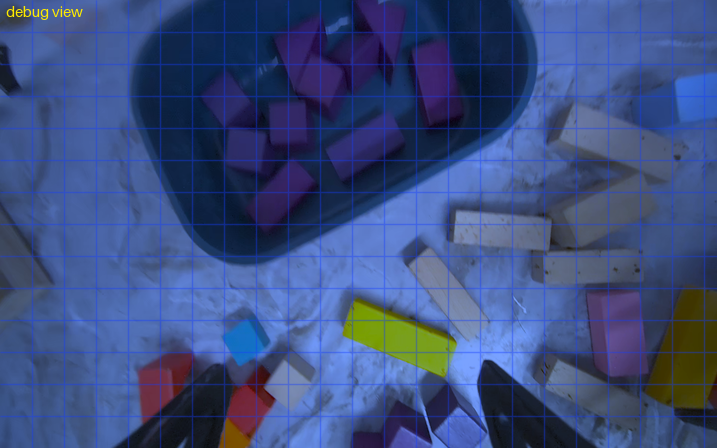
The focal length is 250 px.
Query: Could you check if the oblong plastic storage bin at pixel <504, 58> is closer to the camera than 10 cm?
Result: no
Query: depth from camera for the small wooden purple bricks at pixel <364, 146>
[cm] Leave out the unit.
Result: 20.4
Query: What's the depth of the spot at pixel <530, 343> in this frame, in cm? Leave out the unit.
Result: 21.7
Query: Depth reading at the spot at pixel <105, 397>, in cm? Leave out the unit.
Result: 23.9
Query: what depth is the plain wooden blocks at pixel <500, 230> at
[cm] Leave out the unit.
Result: 20.6
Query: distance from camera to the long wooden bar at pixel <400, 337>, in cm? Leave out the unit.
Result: 21.0
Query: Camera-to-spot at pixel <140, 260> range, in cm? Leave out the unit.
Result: 23.8
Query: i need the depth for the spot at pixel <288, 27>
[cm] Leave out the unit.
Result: 20.8
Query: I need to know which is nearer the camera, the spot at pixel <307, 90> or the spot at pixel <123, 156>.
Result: spot at pixel <307, 90>
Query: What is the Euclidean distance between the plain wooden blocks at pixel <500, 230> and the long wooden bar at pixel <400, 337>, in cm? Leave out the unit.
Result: 11.7
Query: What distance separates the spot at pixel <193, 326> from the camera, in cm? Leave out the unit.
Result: 23.5
